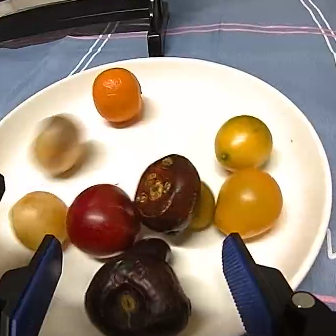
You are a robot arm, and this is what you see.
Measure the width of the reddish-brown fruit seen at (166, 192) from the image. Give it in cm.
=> 3.4 cm
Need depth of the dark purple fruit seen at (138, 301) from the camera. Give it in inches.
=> 4.8 in
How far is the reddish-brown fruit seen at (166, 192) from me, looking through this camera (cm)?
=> 15.7 cm
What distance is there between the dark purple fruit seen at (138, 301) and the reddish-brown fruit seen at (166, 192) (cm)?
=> 5.7 cm
